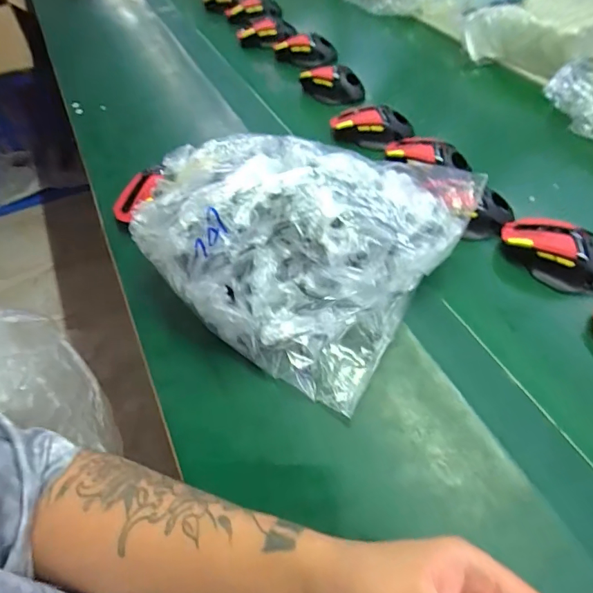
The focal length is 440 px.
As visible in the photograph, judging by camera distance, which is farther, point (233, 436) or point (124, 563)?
point (233, 436)

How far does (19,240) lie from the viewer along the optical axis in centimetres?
150.8

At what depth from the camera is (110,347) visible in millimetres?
1257

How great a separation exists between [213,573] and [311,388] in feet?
0.555

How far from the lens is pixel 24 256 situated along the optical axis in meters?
1.486

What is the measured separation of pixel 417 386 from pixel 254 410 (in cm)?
15.2

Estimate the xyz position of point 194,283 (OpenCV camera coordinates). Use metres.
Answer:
(-0.099, -0.013, 0.425)

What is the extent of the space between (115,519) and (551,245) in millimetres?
463

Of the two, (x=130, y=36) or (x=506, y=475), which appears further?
(x=130, y=36)

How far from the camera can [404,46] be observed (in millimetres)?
918

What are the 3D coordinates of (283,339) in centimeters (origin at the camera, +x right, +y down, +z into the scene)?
(-1.2, 4.1, 41.8)

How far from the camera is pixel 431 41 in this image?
89.8cm

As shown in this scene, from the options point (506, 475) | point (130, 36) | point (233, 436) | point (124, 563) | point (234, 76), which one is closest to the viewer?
point (124, 563)

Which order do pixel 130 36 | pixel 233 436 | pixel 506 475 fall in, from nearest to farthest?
pixel 506 475
pixel 233 436
pixel 130 36

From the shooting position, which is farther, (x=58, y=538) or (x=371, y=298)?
(x=371, y=298)

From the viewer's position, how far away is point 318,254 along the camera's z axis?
16.90 inches

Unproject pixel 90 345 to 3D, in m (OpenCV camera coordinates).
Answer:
(-0.593, 0.143, 1.264)

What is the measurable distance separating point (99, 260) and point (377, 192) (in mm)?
1261

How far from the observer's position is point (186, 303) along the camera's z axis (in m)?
0.436

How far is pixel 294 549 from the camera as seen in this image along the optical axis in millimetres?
276

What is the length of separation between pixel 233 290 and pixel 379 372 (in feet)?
0.517

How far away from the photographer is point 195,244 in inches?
16.48

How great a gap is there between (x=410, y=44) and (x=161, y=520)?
0.969 m
